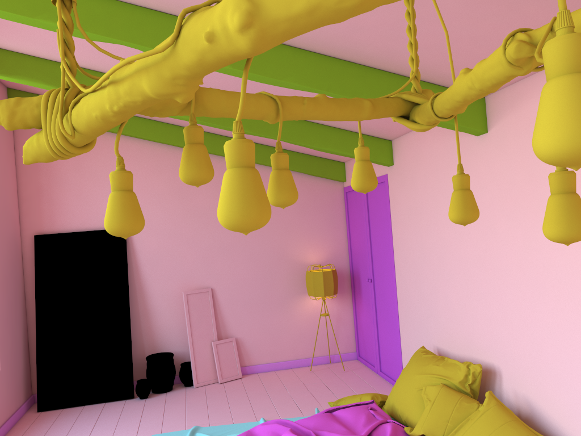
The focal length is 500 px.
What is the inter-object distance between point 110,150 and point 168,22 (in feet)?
12.5

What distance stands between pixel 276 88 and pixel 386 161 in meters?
1.70

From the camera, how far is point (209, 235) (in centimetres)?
712

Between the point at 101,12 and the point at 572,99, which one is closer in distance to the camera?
the point at 572,99

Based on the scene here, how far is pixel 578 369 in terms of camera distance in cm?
318

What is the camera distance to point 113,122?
1238 mm

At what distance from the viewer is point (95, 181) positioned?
6835 millimetres

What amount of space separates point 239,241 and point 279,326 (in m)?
1.36

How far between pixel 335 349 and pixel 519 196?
4468 millimetres

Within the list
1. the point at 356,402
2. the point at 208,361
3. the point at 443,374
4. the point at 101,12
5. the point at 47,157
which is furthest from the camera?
the point at 208,361

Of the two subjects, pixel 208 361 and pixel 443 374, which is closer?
pixel 443 374

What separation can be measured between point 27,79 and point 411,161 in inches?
156

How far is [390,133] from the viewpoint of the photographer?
5.42 metres

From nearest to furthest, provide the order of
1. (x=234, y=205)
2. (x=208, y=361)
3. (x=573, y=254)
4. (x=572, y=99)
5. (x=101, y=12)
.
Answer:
(x=572, y=99), (x=234, y=205), (x=573, y=254), (x=101, y=12), (x=208, y=361)

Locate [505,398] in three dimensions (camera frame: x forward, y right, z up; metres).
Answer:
(3.95, 1.69, -1.37)

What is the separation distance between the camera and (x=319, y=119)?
68.5 inches

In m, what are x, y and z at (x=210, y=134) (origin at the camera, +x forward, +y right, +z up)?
(7.03, -1.11, 1.25)

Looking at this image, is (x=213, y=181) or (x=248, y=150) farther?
(x=213, y=181)

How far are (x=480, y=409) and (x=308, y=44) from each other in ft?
9.56

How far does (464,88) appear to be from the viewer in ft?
4.71

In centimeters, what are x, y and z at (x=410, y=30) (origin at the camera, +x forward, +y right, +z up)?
(196, 47, 75)

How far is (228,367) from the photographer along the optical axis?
6943mm

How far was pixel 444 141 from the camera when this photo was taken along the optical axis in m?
4.58
